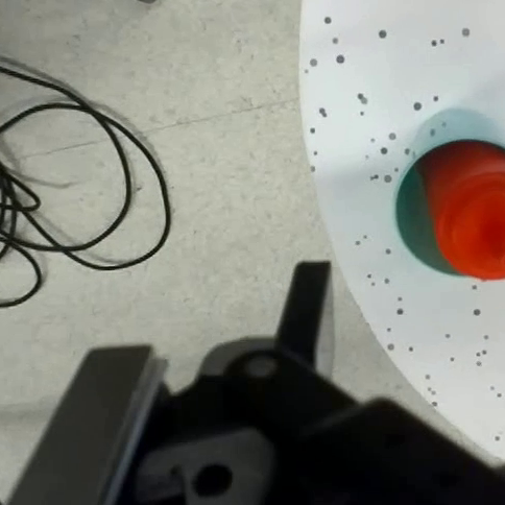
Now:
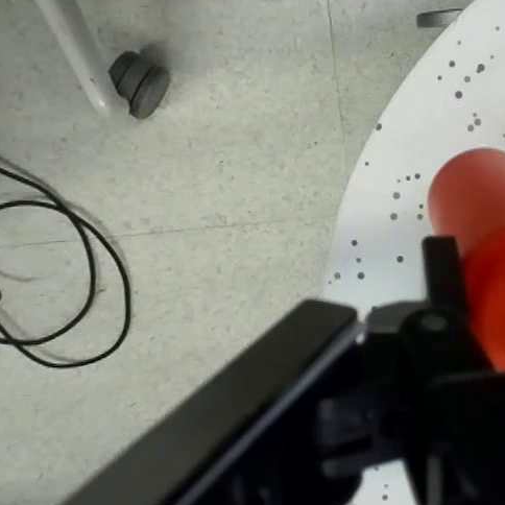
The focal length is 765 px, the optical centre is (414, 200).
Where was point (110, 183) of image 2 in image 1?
[129, 77]
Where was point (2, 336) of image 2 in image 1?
[50, 244]
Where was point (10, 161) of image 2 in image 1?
[28, 65]
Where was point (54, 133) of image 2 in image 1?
[66, 30]
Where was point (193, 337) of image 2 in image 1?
[235, 228]
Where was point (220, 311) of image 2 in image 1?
[258, 199]
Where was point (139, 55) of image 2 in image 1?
out of view
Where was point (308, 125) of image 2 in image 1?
out of view
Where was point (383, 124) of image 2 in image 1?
out of view
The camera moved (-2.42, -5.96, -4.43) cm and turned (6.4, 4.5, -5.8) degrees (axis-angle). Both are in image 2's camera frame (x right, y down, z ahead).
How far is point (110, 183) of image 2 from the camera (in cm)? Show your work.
In image 1: (129, 77)
Lens distortion: small
With the camera's turn undone = (129, 77) rotated by (-6.4, -4.5, 5.8) degrees = (73, 129)
Parallax in y = 129 - 183 = -54 px
Pixels from centre = 129 - 200 = -71 px
Depth = (focal length * move down - pixels from centre * move ahead) / parallax = (765 * (-5.96) - (-71) * (-4.43)) / (-54) = (-4559.4 - 314.53) / (-54) = -4873.93 / (-54) = 90.3 cm
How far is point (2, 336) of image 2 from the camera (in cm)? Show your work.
In image 1: (50, 244)
Lens distortion: small
With the camera's turn undone = (50, 244) rotated by (-6.4, -4.5, 5.8) degrees = (-38, 292)
Parallax in y = 292 - 336 = -44 px
Pixels from centre = 292 - 200 = 92 px
Depth = (focal length * move down - pixels from centre * move ahead) / parallax = (765 * (-5.96) - 92 * (-4.43)) / (-44) = (-4559.4 - (-407.56)) / (-44) = -4151.84 / (-44) = 94.4 cm
